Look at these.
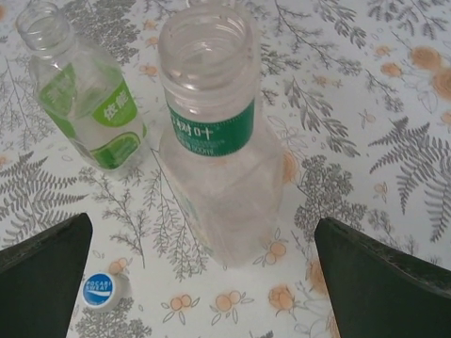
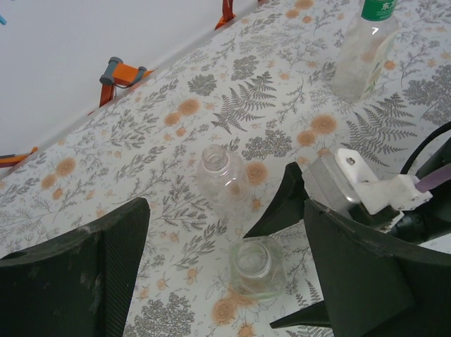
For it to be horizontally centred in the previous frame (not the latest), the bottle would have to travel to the right.
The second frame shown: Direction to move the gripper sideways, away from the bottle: left.
